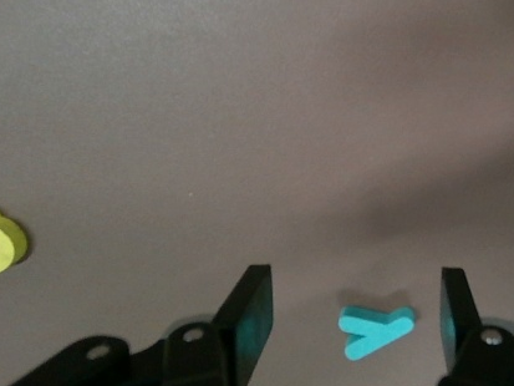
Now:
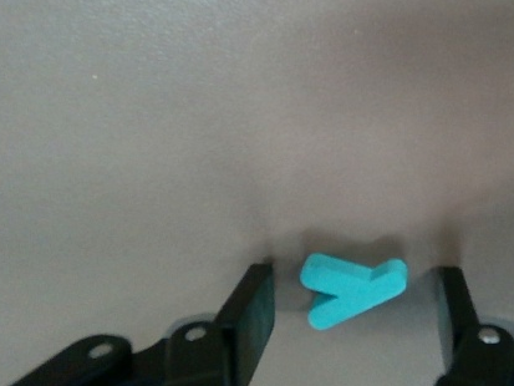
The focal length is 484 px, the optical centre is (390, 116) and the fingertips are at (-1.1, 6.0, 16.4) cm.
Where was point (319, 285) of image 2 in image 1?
[351, 329]
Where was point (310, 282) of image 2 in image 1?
[345, 326]
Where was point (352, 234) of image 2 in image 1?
[374, 291]
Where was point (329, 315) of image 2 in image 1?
[359, 349]
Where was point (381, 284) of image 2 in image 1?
[396, 326]
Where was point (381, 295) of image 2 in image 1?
[396, 334]
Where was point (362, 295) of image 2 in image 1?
[383, 334]
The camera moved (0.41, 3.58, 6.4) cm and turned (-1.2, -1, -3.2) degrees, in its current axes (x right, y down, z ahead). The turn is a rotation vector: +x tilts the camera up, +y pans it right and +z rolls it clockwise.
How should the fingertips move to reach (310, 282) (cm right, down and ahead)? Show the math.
Same point in image 1: (345, 326)
Lens distortion: small
Corrected for the turn = (345, 326) rotated by (1.2, 1, 3.2) degrees = (343, 311)
Parallax in x = 343 - 310 = 33 px
Pixels from centre = 343 - 390 = -47 px
Depth = (focal length × move right - pixels from centre × move ahead) / parallax = (484 × 0.41 - (-47) × 6.4) / 33 = (198.44 - (-300.8)) / 33 = 499.24 / 33 = 15.1 cm
Right of the camera = (x - centre x) × depth / focal length = (310 - 390) × 15.1 / 484 = -2.5 cm
Down from the camera = (y - centre y) × depth / focal length = (282 - 116) × 15.1 / 484 = 5.2 cm
Offset = (right, down, depth) - fingertips = (-2.5, 5.2, 15.1) - (-1.1, 6.0, 16.4) = (-1.4, -0.8, -1.3) cm
Between the fingers? yes
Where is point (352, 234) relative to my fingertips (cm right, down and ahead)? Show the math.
Same point in image 1: (374, 291)
Lens distortion: small
Corrected for the turn = (374, 291) rotated by (1.2, 1, 3.2) degrees = (373, 279)
Parallax in y = 279 - 234 = 45 px
Pixels from centre = 279 - 116 = 163 px
Depth = (focal length × move down - pixels from centre × move ahead) / parallax = (484 × 3.58 - 163 × 6.4) / 45 = (1732.72 - 1043.2) / 45 = 689.52 / 45 = 15.3 cm
Right of the camera = (x - centre x) × depth / focal length = (352 - 390) × 15.3 / 484 = -1.2 cm
Down from the camera = (y - centre y) × depth / focal length = (234 - 116) × 15.3 / 484 = 3.7 cm
Offset = (right, down, depth) - fingertips = (-1.2, 3.7, 15.3) - (-1.1, 6.0, 16.4) = (-0.1, -2.3, -1.1) cm
Between the fingers? no
